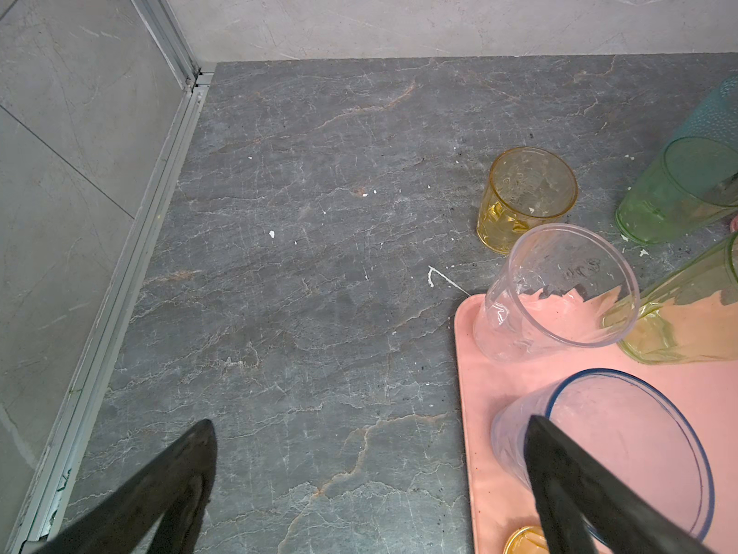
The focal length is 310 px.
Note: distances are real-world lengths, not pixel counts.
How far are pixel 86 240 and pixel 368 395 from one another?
0.40m

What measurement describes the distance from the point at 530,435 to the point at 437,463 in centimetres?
23.2

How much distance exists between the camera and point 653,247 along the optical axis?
1.205 ft

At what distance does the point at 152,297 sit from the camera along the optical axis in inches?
14.50

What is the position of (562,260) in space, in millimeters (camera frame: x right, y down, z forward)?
(153, -13, 244)

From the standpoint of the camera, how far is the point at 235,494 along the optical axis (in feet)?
0.96

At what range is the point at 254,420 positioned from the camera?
1.033 feet

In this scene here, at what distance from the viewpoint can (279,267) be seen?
376 millimetres

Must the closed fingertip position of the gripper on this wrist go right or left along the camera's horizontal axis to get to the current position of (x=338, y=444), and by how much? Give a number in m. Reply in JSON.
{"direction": "left", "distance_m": 0.029}

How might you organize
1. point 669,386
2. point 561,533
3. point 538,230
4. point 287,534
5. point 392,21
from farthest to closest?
point 392,21, point 669,386, point 287,534, point 538,230, point 561,533

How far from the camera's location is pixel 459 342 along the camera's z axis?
329 millimetres

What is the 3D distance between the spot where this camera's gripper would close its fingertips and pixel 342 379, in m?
0.24

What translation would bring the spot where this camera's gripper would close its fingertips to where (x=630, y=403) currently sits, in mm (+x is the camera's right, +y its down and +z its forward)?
(161, 26, 97)

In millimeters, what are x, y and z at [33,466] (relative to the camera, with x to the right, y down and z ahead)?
(-363, 191, 347)

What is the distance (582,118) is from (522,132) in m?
0.10

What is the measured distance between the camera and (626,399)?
0.19 meters

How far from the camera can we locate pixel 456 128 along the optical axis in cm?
44.9

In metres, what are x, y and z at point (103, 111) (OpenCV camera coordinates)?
(-0.356, -0.208, 0.409)

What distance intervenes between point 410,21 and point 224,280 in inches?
18.67

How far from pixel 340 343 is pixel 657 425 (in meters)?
0.25

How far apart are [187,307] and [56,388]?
6.93 inches

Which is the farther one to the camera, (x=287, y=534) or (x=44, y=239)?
(x=44, y=239)

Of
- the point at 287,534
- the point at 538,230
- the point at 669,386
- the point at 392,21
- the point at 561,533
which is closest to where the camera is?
the point at 561,533

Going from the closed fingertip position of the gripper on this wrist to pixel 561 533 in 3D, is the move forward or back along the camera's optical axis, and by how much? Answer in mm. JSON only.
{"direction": "back", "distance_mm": 18}

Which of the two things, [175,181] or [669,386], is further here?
[175,181]

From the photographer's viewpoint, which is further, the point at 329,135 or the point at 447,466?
the point at 329,135

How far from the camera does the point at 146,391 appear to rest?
329 millimetres
